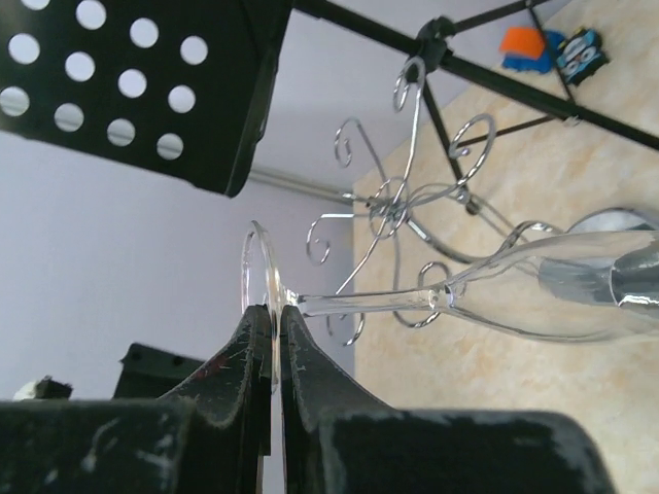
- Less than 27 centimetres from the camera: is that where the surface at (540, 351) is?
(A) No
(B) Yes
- A
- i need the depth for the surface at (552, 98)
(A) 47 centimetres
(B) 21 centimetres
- A
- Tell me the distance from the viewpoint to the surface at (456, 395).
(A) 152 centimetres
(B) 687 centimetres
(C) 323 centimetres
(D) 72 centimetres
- D
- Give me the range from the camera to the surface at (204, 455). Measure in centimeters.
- 4 centimetres
